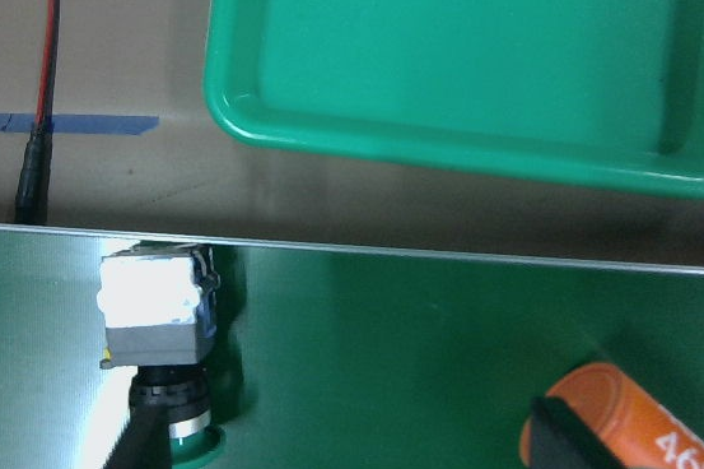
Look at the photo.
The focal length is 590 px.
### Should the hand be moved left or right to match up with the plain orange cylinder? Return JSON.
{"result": "right"}

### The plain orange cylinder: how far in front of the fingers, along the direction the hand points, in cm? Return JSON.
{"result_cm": 1.7}

